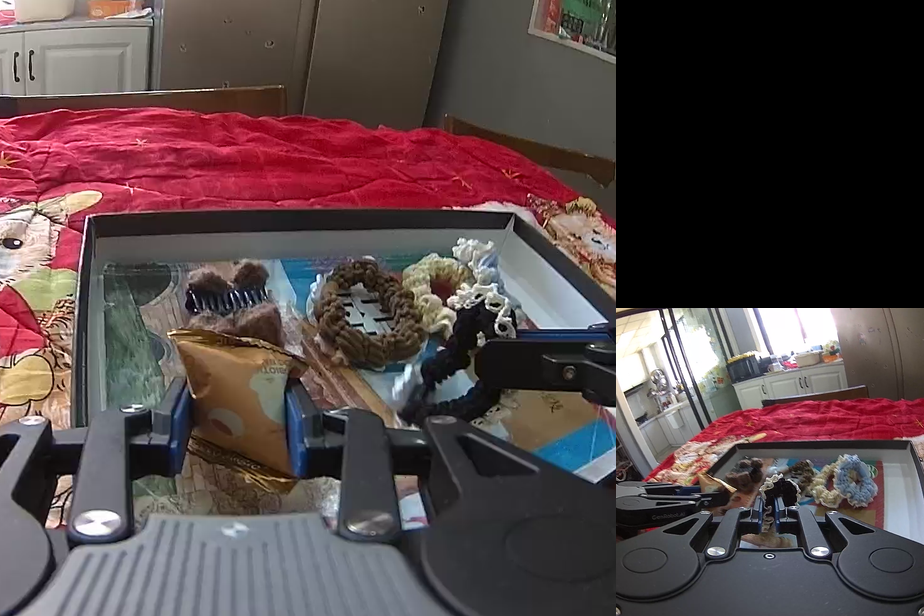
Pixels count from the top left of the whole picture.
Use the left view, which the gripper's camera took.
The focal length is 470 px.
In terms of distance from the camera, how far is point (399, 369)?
0.760ft

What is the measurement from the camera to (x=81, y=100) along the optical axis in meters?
0.555

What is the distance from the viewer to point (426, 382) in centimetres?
19.7

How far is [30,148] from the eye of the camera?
14.08 inches

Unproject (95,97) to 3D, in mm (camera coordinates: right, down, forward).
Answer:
(-298, -303, 570)

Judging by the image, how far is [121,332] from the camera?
210 millimetres

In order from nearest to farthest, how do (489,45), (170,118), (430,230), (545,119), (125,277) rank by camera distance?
1. (125,277)
2. (430,230)
3. (170,118)
4. (545,119)
5. (489,45)

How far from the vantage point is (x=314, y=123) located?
0.538 m

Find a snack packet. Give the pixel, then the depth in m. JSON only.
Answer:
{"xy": [242, 398], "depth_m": 0.137}

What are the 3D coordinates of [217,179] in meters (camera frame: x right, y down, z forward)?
(-0.075, -0.108, 0.375)

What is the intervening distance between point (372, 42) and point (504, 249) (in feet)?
3.923

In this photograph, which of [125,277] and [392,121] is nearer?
[125,277]

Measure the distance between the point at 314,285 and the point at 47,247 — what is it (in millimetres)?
169

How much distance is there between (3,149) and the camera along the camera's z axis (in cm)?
34.2

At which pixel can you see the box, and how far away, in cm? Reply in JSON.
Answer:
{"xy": [299, 221], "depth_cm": 28.0}

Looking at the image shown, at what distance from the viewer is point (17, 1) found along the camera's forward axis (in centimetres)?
113.3

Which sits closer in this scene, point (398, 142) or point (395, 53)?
point (398, 142)

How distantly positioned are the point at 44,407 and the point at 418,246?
0.838 ft
